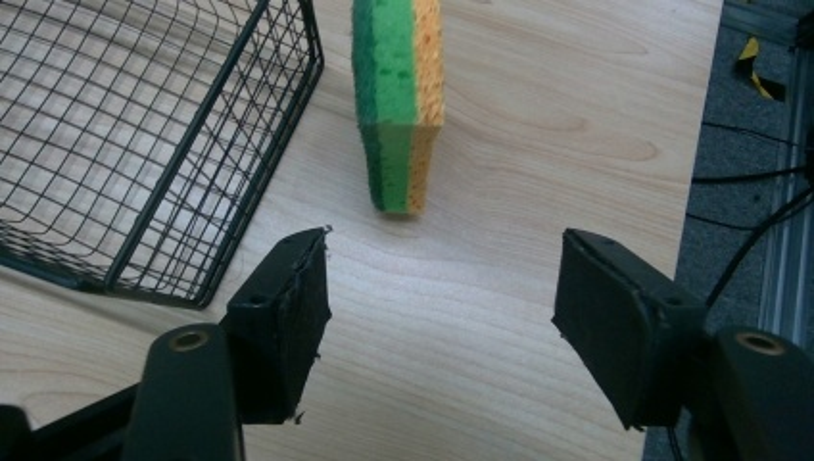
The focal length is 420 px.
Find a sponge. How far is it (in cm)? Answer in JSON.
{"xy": [396, 24], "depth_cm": 12.1}
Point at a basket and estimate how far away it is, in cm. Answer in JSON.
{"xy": [156, 89], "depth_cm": 22.2}
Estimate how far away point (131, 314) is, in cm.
19.3
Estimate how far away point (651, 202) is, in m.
0.22
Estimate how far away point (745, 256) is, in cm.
82.0
